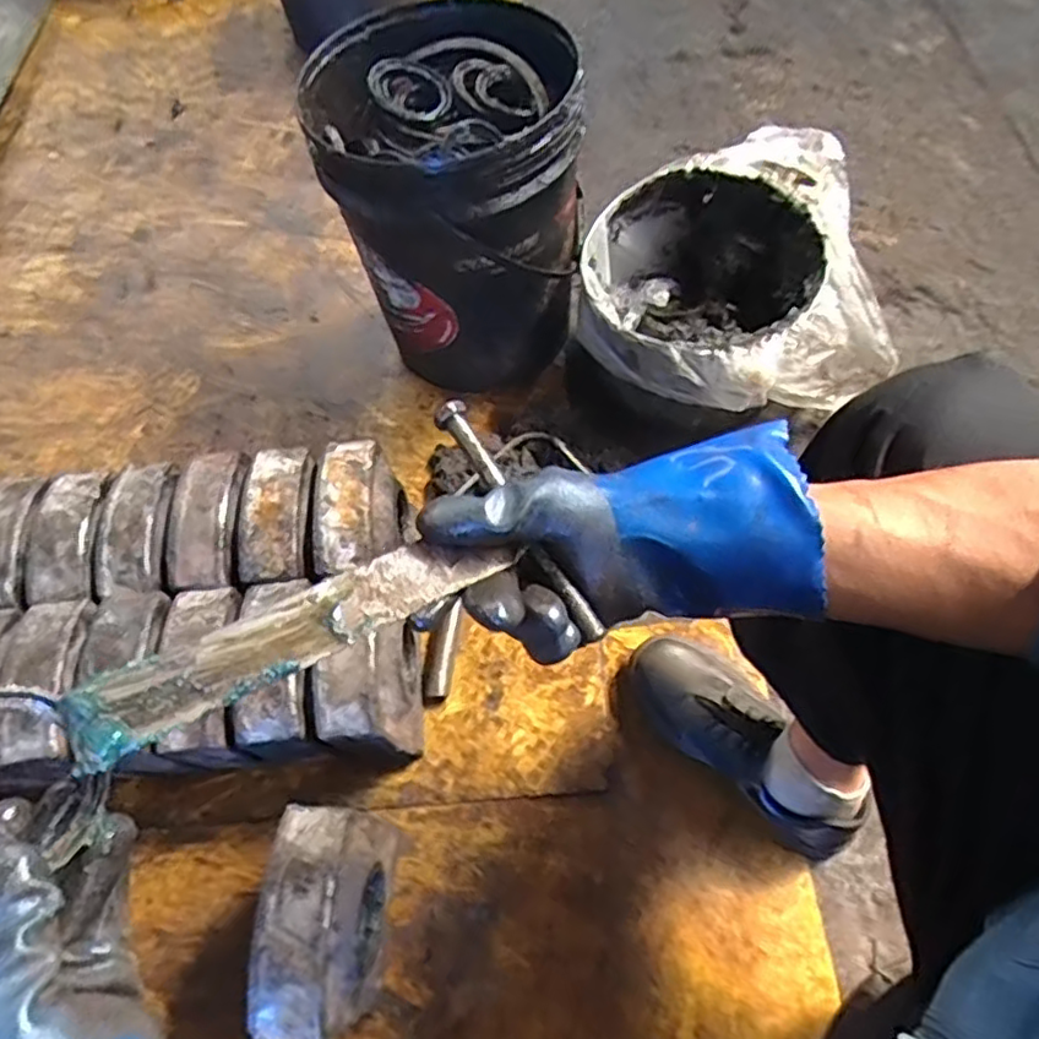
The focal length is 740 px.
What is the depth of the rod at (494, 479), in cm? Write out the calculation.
Edge pixels: (443, 404), (593, 641)
Physical size parallel to the image plane ≈ 15.5 cm
Size in the image = √((593 − 443)² + (641 − 404)²) = 280 px
Depth = focal length × physical size ÷ size in the image = 740 × 15.5 ÷ 280 = 41.0 cm
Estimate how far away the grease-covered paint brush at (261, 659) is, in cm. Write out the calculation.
Edge pixels: (71, 773), (508, 549)
Physical size parallel to the image plane ≈ 24.1 cm
Size in the image = √((508 − 71)² + (773 − 549)²) = 491 px
Depth = focal length × physical size ÷ size in the image = 740 × 24.1 ÷ 491 = 36.3 cm
